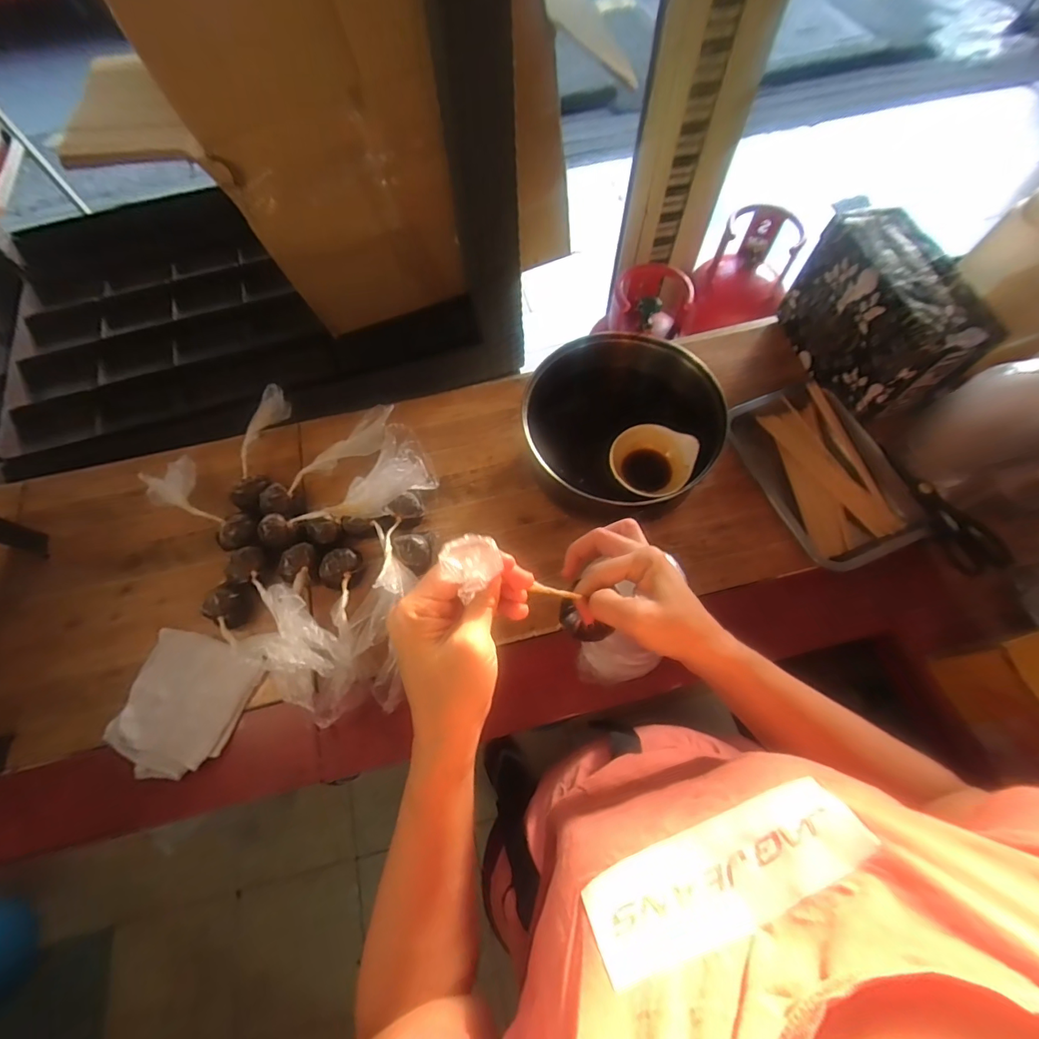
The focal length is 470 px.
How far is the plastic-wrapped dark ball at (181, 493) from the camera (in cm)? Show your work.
Edge pixels: (168, 464), (247, 545)
True size ≈ 15.4 cm
Apparent size = √((247 - 168)² + (545 - 464)²) = 113 px
Depth = focal length × true size / apparent size = 470 × 15.4 / 113 = 64.1 cm
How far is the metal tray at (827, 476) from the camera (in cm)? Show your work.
Edge pixels: (766, 395), (881, 556)
True size ≈ 27.4 cm
Apparent size = √((881 - 766)² + (556 - 395)²) = 198 px
Depth = focal length × true size / apparent size = 470 × 27.4 / 198 = 65.0 cm
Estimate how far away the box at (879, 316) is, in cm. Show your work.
Edge pixels: (822, 232), (954, 384)
True size ≈ 28.9 cm
Apparent size = √((954 - 822)² + (384 - 232)²) = 201 px
Depth = focal length × true size / apparent size = 470 × 28.9 / 201 = 67.6 cm
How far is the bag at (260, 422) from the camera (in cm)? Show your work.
Edge pixels: (284, 391), (240, 486)
True size ≈ 15.2 cm
Apparent size = √((284 - 240)² + (486 - 391)²) = 105 px
Depth = focal length × true size / apparent size = 470 × 15.2 / 105 = 68.0 cm
